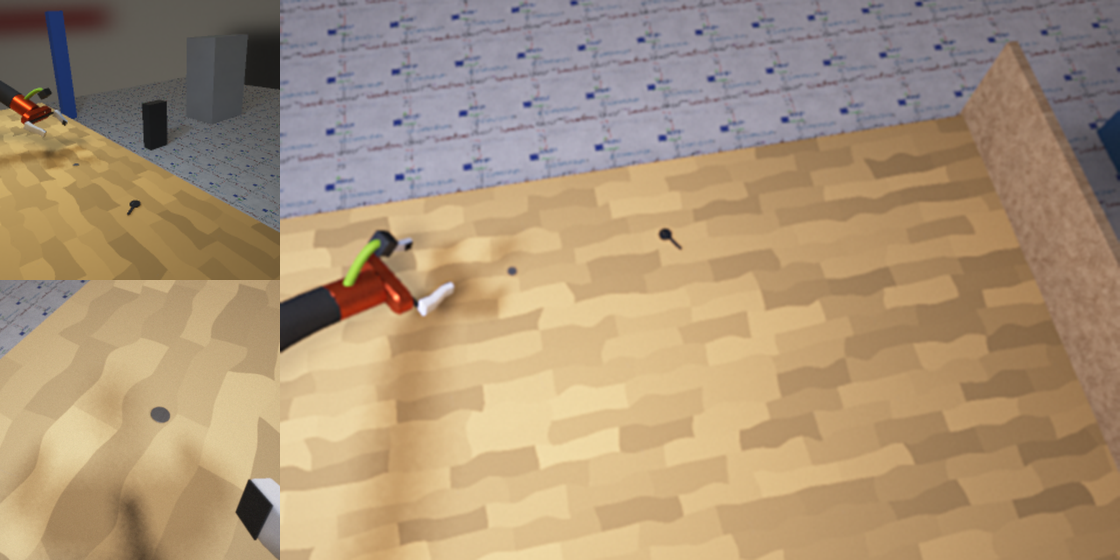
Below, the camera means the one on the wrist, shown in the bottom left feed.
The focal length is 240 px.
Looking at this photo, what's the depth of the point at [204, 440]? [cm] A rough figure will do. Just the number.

24

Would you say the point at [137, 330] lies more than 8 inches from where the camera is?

yes

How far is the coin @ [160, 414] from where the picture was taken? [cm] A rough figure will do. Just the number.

24

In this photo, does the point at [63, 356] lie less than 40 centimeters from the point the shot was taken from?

yes

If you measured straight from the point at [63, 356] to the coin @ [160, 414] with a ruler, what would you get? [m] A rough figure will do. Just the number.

0.13

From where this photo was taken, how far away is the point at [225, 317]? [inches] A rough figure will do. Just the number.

14

